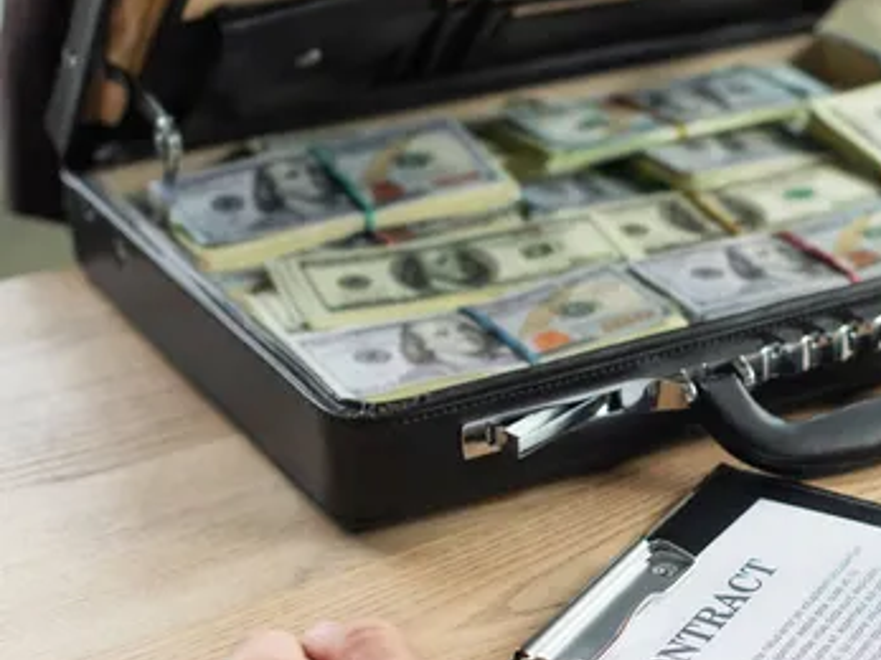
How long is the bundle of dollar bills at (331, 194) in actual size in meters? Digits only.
0.152
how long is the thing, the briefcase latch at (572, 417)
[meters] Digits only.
0.092
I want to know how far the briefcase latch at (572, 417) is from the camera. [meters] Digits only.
1.092
